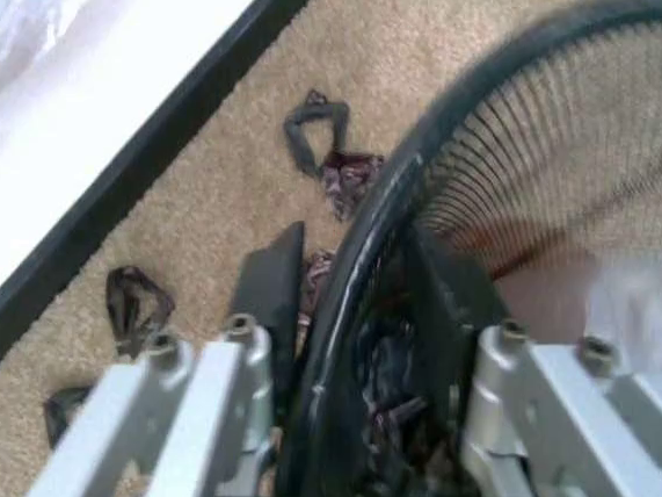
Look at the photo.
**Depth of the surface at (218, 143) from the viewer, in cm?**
Around 36.4 centimetres

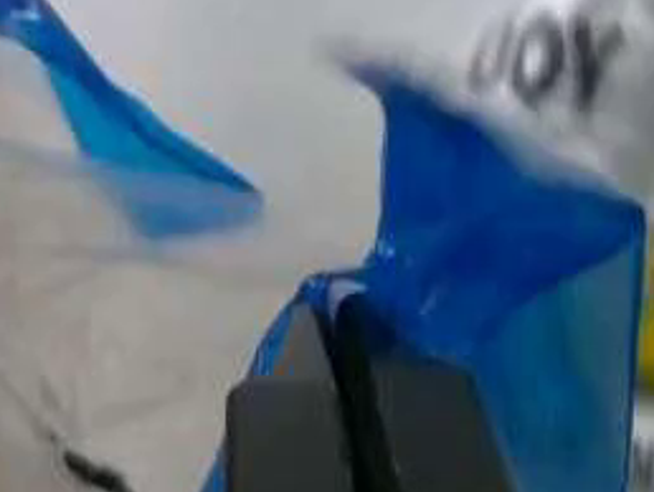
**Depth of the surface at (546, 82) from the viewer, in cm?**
Around 42.3 centimetres

